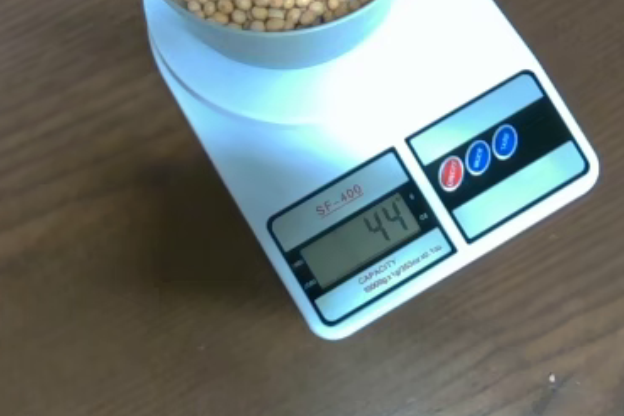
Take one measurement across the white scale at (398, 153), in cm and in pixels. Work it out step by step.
True size ≈ 15.0 cm
Opposite edges: (221, 176), (498, 10)
Apparent size = sqrt((498 - 221)^2 + (176 - 10)^2) = 323 px
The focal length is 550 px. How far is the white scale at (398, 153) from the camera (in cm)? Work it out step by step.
Depth = focal length * true size / apparent size = 550 * 15.0 / 323 = 25.5 cm
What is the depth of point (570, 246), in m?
0.256
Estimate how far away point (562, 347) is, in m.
0.249
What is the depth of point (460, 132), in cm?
24.7
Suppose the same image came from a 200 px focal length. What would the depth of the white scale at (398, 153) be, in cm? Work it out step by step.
Depth = focal length * true size / apparent size = 200 * 15.0 / 323 = 9.3 cm
